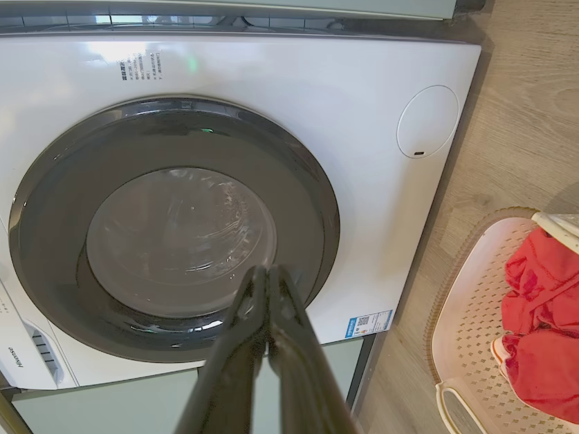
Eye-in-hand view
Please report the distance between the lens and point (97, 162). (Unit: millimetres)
Its depth is about 404 millimetres.

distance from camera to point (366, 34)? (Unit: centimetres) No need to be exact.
Looks like 48 centimetres.

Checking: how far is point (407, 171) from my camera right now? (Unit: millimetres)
The depth is 593 millimetres.

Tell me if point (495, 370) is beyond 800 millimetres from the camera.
no

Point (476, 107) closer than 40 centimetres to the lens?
no

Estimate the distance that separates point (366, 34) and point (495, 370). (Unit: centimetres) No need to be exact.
I'd say 51 centimetres.

